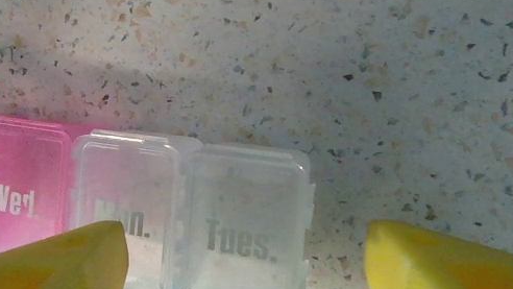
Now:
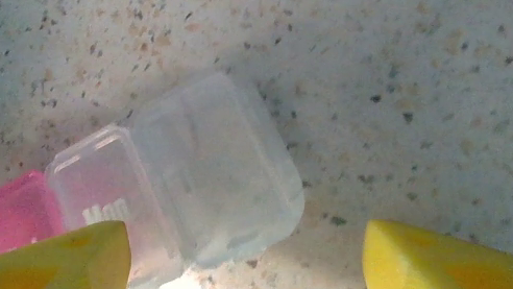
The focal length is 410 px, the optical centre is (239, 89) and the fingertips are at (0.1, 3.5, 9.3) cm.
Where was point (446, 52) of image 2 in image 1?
[415, 36]
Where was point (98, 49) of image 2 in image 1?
[73, 17]
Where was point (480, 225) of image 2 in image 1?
[436, 196]
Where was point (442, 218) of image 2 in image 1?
[403, 189]
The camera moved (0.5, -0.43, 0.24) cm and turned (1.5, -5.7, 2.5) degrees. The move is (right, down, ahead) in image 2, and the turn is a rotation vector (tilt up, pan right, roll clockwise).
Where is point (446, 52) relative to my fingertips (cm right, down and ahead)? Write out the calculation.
In image 1: (415, 36)
Lens distortion: small
Without the rotation = (415, 36) rotated by (-1.5, 5.7, -2.5) degrees = (462, 36)
Parallax in x = 462 - 446 = 16 px
Pixels from centre = 462 - 239 = 223 px
Depth = (focal length · move right - pixels from centre · move ahead) / parallax = (410 · 0.5 - 223 · 0.24) / 16 = (205 - 53.52) / 16 = 151.48 / 16 = 9.5 cm
Right of the camera = (x - centre x) · depth / focal length = (446 - 239) · 9.5 / 410 = 4.8 cm
Down from the camera = (y - centre y) · depth / focal length = (52 - 89) · 9.5 / 410 = -0.9 cm
From the fingertips = (right, down, depth) - fingertips = (4.8, -0.9, 9.5) - (0.1, 3.5, 9.3) = (4.7, -4.4, 0.2) cm
If I closed now, would that point be between the fingertips? no
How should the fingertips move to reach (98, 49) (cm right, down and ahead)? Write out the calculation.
In image 1: (73, 17)
Lens distortion: small
Without the rotation = (73, 17) rotated by (-1.5, 5.7, -2.5) degrees = (117, 36)
Parallax in x = 117 - 98 = 19 px
Pixels from centre = 117 - 239 = -122 px
Depth = (focal length · move right - pixels from centre · move ahead) / parallax = (410 · 0.5 - (-122) · 0.24) / 19 = (205 - (-29.28)) / 19 = 234.28 / 19 = 12.3 cm
Right of the camera = (x - centre x) · depth / focal length = (98 - 239) · 12.3 / 410 = -4.2 cm
Down from the camera = (y - centre y) · depth / focal length = (49 - 89) · 12.3 / 410 = -1.2 cm
From the fingertips = (right, down, depth) - fingertips = (-4.2, -1.2, 12.3) - (0.1, 3.5, 9.3) = (-4.3, -4.7, 3.0) cm
If I closed now, would that point be between the fingertips? no
